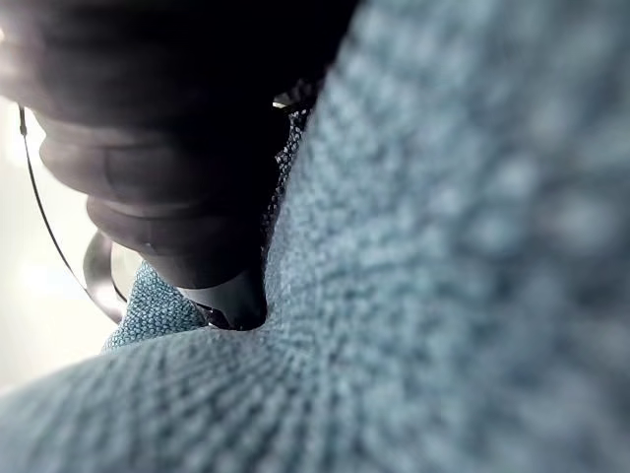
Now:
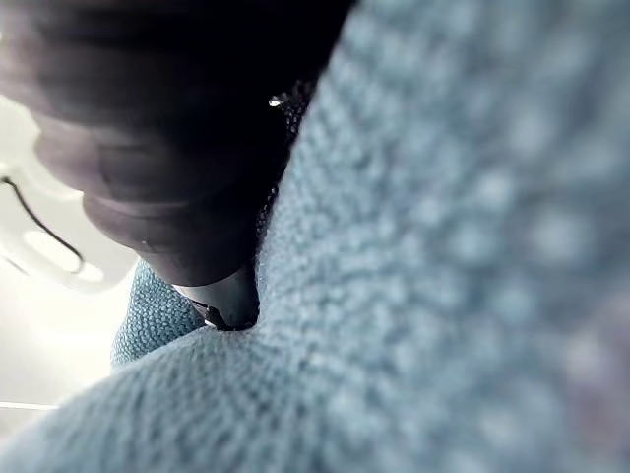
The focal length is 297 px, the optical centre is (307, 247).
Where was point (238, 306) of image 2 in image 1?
on the gripper
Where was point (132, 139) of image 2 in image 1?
on the gripper
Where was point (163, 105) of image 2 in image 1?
on the gripper
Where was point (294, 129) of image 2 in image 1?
on the gripper
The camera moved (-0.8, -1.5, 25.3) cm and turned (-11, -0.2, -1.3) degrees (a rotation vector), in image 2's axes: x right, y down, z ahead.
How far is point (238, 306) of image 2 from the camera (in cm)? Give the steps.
In image 1: it moves with the camera, so can't triangulate
Depth by eye ≈ 6.6 cm
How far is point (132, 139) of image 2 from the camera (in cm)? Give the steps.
In image 1: it moves with the camera, so can't triangulate
Depth by eye ≈ 3.8 cm
